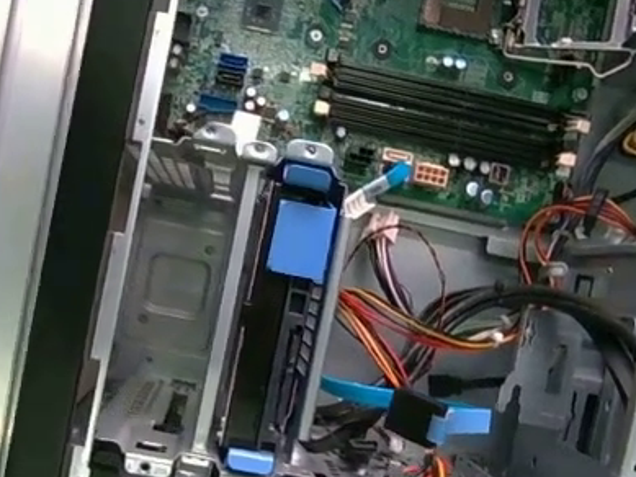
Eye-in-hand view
<question>Between pixel (605, 106) and the bright blue carrier rail seen at (304, 236), which is further from where the shot was taken?</question>
<answer>pixel (605, 106)</answer>
<question>Between pixel (599, 219) and pixel (218, 453), which is further from where the shot was taken?</question>
<answer>pixel (599, 219)</answer>
<question>Between pixel (56, 293) and pixel (128, 340), which is further from where the shot was taken?</question>
<answer>pixel (128, 340)</answer>
<question>Between pixel (136, 93) and pixel (370, 97), which is further from where the shot was taken?</question>
<answer>pixel (370, 97)</answer>
